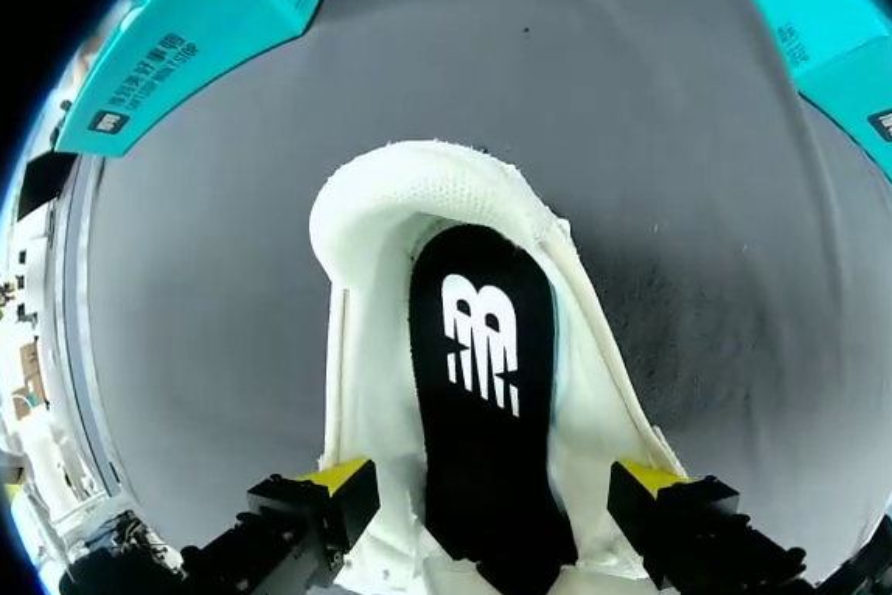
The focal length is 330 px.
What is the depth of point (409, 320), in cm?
12.9
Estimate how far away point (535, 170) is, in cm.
15.0
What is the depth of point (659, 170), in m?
0.145
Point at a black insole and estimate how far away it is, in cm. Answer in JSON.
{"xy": [482, 327], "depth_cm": 12.4}
